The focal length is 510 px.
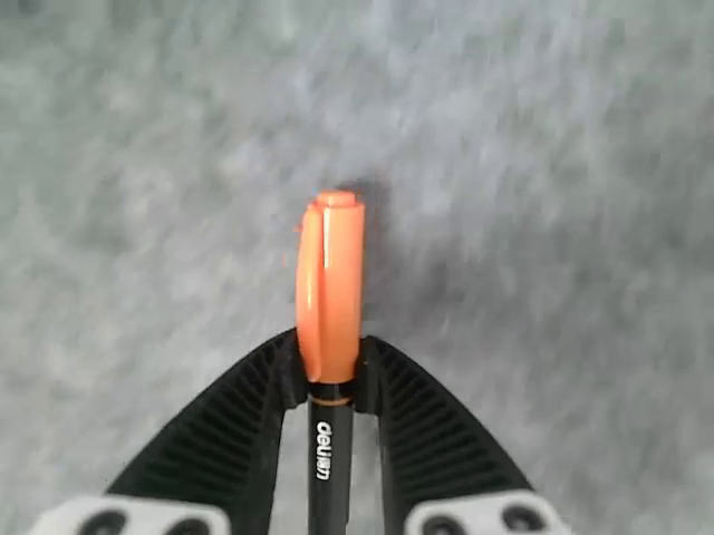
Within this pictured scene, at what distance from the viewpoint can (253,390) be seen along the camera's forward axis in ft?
0.349

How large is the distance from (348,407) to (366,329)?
2.0 centimetres

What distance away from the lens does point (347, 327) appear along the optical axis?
11.8 cm

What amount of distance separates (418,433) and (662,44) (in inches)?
3.66

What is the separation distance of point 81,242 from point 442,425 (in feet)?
0.314

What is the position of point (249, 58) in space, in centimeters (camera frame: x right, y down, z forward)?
(-2.2, -4.4, 10.9)

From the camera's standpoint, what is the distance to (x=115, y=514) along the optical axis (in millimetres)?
72

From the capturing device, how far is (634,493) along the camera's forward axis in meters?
0.159

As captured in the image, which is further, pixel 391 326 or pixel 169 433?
pixel 391 326

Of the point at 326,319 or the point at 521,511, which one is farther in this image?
the point at 326,319

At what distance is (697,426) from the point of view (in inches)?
5.75

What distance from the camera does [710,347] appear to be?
0.134m

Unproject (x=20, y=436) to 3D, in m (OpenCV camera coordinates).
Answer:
(-0.099, 0.052, 0.152)

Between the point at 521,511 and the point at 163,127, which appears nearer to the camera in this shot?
the point at 521,511

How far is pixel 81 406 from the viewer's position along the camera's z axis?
0.483 ft

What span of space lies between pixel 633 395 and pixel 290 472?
0.102m

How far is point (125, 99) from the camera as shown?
112 mm

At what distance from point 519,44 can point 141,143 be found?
3.34 inches

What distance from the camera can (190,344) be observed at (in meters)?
0.137

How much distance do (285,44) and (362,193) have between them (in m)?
0.036

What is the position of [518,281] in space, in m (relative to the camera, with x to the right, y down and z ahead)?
(0.042, 0.005, 0.127)
